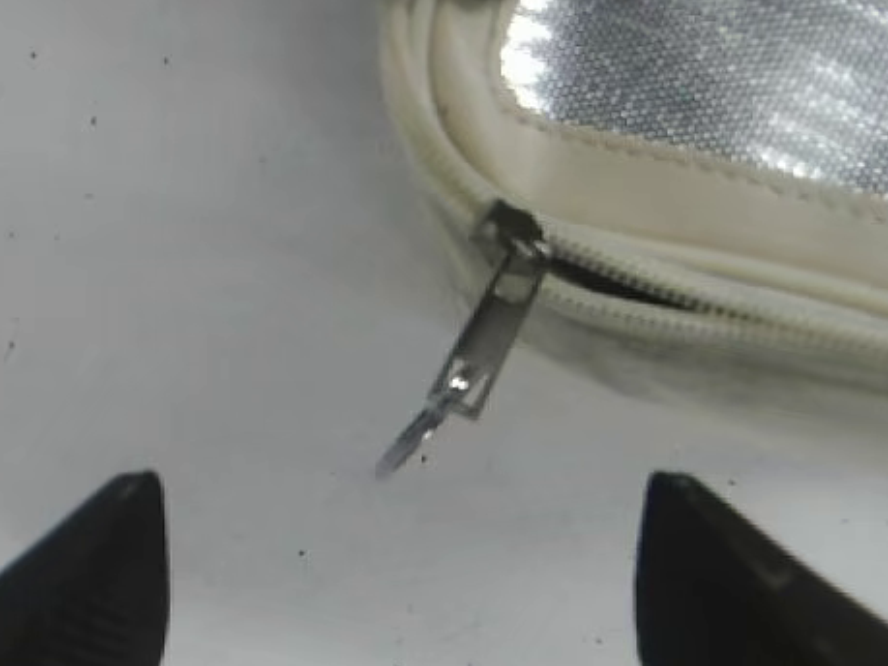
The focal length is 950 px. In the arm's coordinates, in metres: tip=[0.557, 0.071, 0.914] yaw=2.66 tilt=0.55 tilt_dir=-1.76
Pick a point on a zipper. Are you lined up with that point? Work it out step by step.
Zipper: at (724, 304)
Going straight down, the gripper lands at: (477, 484)
Gap right in the image ≈ 0.044 m
Gap up in the image ≈ 0.031 m
Image right, in the arm's axes = (cos(yaw), sin(yaw)) = (cos(2.66), sin(2.66)) = (-0.886, 0.463)
Image up, in the arm's axes = (-sin(yaw), cos(yaw)) = (-0.463, -0.886)
Move = gap right * image right + gap up * image up = 0.044 * (-0.886, 0.463) + 0.031 * (-0.463, -0.886) = (-0.053, -0.007) m
Target = tip + move = (0.557, 0.071) + (-0.053, -0.007) = (0.504, 0.064) m
Length of the move = sqrt((-0.053)^2 + (-0.007)^2) = 0.053 m
Lined up (within 0.02 m)? 0.053 >= 0.02, so no
